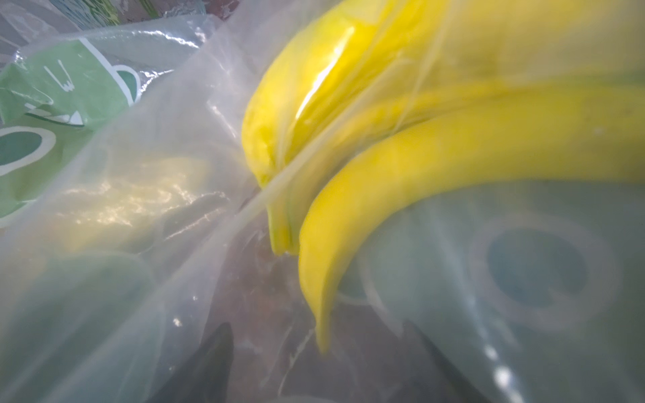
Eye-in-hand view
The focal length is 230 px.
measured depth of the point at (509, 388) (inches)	3.2
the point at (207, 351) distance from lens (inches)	3.0
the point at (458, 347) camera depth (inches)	3.6
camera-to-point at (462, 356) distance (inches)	3.5
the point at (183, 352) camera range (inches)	4.9
